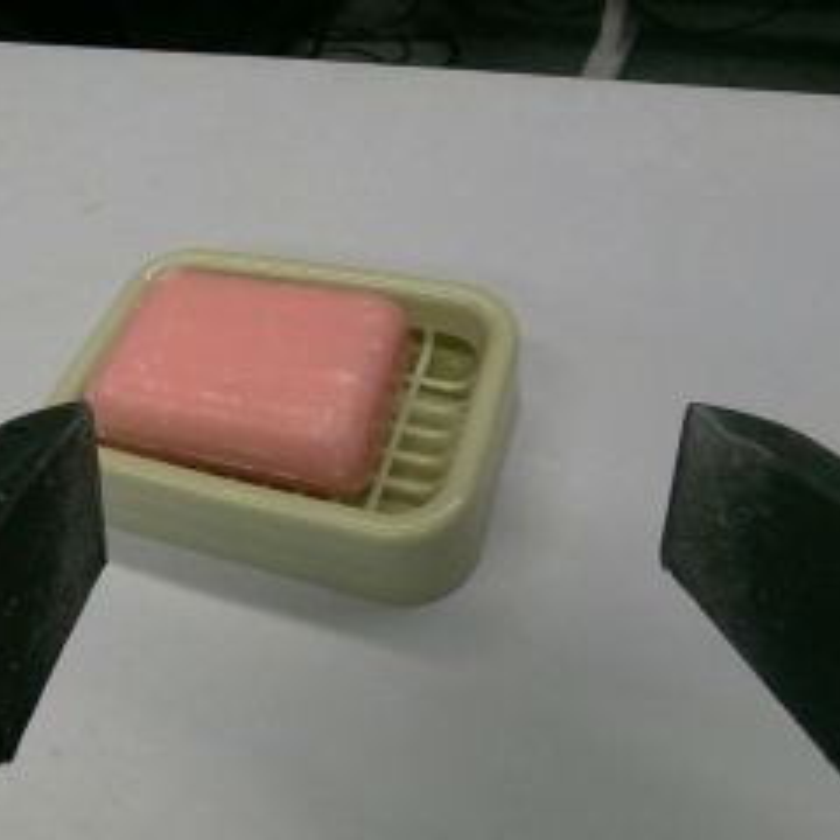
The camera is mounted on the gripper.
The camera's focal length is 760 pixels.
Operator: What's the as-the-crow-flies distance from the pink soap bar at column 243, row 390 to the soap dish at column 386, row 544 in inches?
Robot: 2.0 in
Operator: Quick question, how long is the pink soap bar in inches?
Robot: 3.0 in
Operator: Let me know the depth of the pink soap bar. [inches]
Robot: 7.4 in
